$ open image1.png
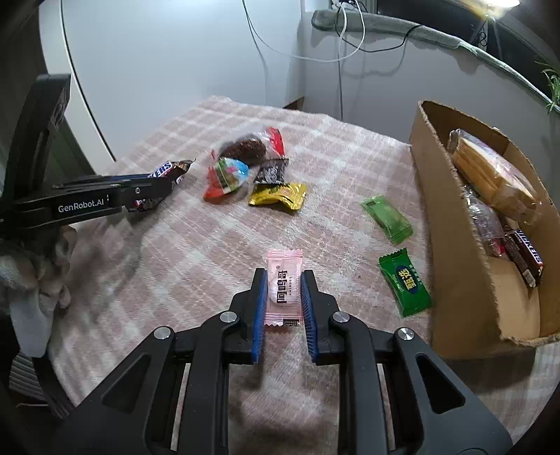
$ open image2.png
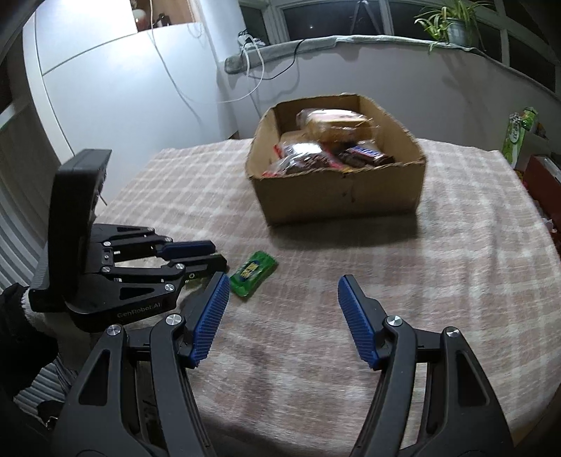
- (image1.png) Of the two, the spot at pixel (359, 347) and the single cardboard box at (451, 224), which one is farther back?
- the single cardboard box at (451, 224)
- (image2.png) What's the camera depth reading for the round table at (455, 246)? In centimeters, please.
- 14.7 centimetres
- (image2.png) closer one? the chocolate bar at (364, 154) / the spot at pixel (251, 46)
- the chocolate bar at (364, 154)
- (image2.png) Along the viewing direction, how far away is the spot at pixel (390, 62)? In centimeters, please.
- 45.8 centimetres
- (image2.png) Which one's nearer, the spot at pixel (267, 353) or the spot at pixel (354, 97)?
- the spot at pixel (267, 353)
